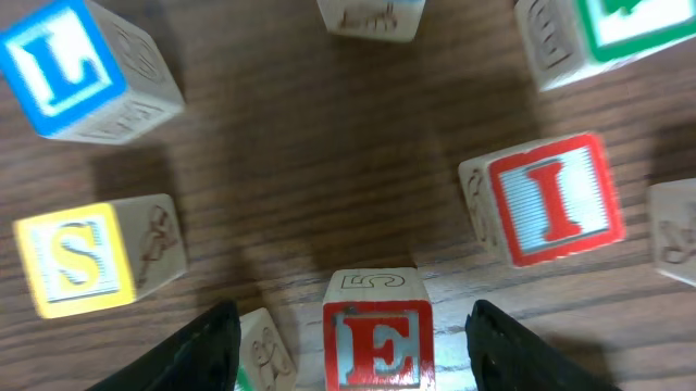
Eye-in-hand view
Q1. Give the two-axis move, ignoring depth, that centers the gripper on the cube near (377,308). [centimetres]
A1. 0.8 right and 0.3 up

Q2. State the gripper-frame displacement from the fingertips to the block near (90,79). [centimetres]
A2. 7.0 left, 5.9 up and 2.8 forward

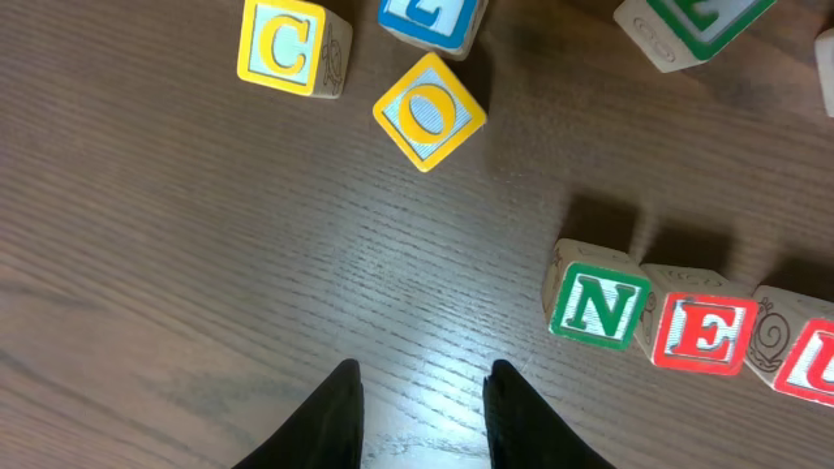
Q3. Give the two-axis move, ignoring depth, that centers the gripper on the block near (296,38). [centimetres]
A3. 4.2 left and 6.9 up

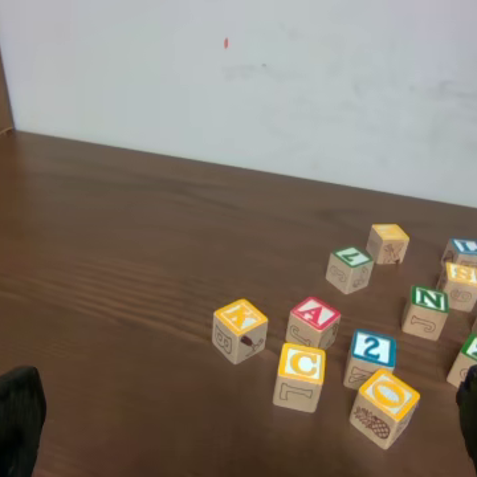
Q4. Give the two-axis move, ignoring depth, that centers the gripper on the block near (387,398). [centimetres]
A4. 8.6 right and 13.3 down

